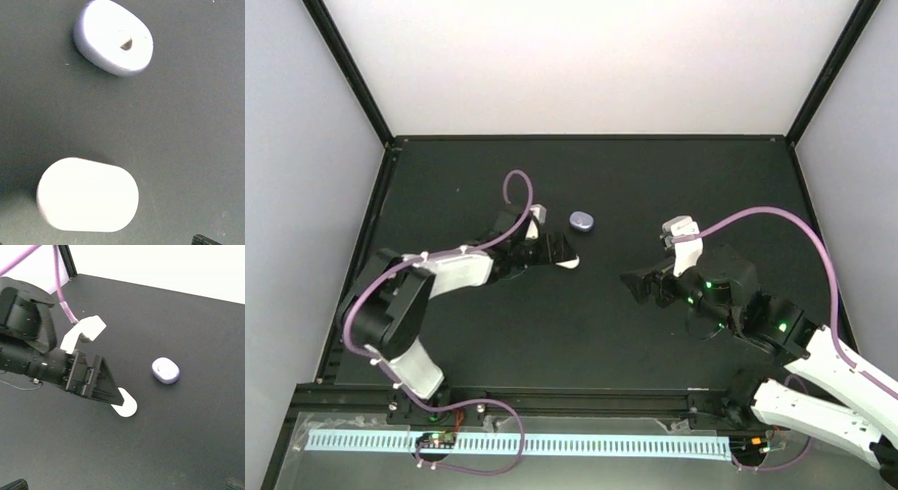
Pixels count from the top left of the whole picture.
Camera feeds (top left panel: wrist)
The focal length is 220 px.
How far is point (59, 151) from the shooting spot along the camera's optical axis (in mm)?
139

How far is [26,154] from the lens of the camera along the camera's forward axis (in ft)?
0.414

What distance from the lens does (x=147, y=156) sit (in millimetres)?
185

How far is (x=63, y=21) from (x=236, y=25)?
259 mm

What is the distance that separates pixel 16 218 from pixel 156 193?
0.110 metres

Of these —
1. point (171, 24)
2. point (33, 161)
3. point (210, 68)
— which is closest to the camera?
point (33, 161)

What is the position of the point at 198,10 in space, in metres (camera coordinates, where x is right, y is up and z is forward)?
(0.086, 0.128, 0.267)

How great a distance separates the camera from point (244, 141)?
28.3 centimetres

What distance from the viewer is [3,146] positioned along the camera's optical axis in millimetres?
119

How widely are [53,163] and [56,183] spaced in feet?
0.065

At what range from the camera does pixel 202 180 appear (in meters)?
0.224

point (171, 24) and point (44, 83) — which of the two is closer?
point (44, 83)

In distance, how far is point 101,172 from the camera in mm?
137

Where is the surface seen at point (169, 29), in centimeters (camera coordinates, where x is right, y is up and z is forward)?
(4.6, 9.3, 22.9)

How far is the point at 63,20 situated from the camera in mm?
155

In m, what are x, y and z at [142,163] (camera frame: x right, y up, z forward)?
(0.015, -0.032, 0.181)

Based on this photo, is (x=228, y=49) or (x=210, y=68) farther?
(x=228, y=49)

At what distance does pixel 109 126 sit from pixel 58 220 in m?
0.075

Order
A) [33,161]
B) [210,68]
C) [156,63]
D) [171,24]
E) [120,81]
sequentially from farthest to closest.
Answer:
[210,68] > [171,24] > [156,63] > [120,81] > [33,161]

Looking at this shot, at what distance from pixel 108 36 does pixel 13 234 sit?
132 millimetres

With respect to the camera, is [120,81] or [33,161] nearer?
[33,161]

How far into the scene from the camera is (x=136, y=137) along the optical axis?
18.1cm

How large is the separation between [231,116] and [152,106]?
12.5 centimetres
